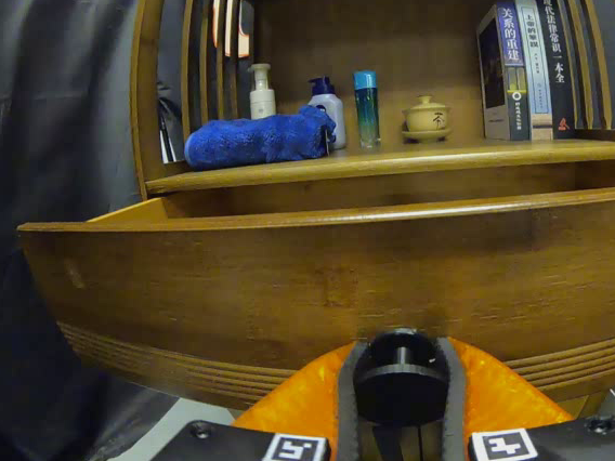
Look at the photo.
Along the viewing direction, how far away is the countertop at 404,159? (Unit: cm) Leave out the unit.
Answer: 30
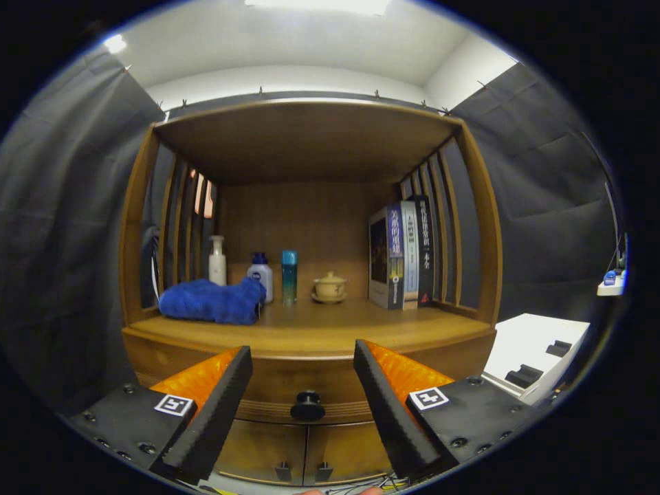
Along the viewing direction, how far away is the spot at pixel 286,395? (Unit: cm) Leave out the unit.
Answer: 22
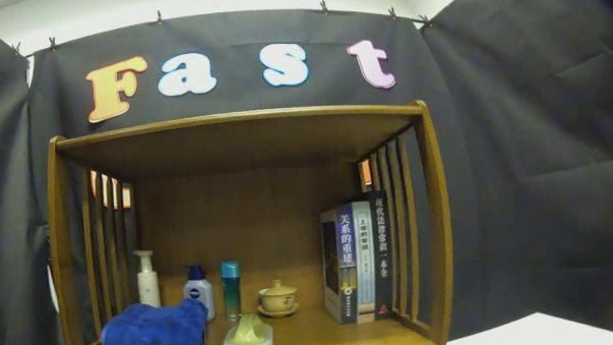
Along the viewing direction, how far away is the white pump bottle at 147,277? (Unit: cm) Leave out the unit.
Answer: 64
